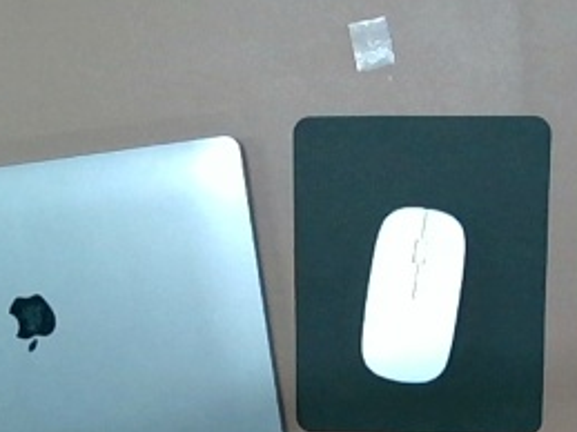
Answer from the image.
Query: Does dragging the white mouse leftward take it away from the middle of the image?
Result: No
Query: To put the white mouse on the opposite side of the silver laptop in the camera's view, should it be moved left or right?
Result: Left
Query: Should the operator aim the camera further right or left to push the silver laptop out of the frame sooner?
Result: Right
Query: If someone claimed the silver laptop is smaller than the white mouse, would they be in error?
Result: Yes
